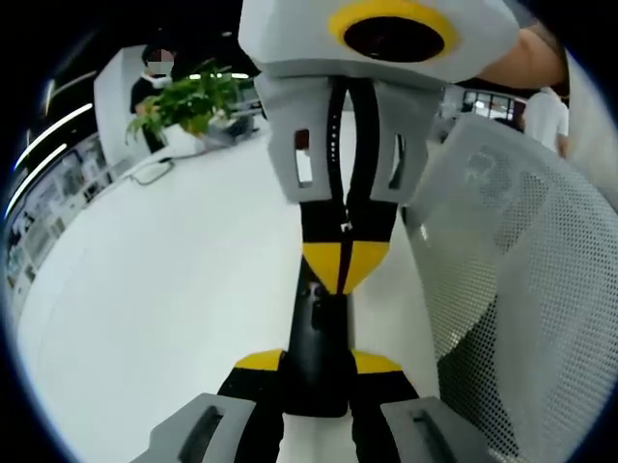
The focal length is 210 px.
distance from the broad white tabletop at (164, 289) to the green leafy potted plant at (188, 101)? Approx. 53.2cm
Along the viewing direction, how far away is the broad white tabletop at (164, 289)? Approx. 16.5cm
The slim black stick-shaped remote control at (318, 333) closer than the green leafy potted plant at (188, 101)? Yes
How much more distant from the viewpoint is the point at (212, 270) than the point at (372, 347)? Approx. 5.8cm
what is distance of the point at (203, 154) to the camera Approx. 51.6cm
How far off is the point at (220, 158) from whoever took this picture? Approx. 45.3cm
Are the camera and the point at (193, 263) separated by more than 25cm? No
